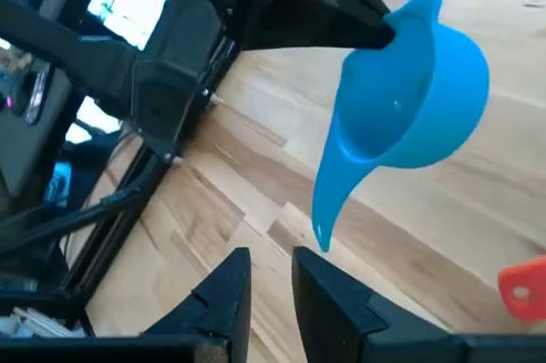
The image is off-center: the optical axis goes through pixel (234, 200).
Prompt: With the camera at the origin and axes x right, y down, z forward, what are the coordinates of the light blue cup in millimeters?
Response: 83, -55, 170

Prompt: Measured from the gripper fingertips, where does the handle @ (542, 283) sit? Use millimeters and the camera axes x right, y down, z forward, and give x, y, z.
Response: 166, 31, 101

